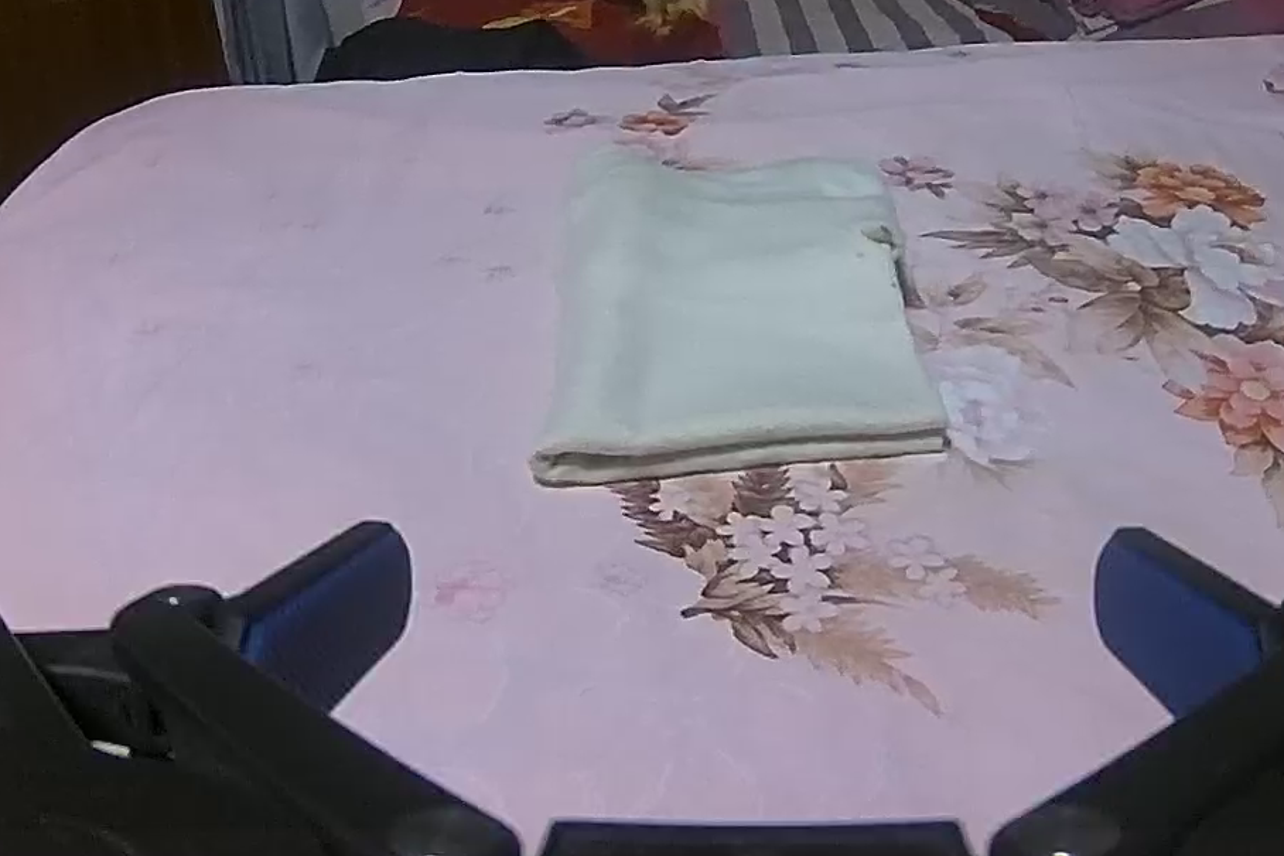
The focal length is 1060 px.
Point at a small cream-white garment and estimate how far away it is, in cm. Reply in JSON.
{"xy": [731, 323], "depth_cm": 50.1}
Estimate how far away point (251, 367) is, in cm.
52.5
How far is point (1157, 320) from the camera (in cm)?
54.2
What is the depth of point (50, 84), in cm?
215.5
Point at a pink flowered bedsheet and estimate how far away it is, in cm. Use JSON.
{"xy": [1243, 297], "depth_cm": 56.0}
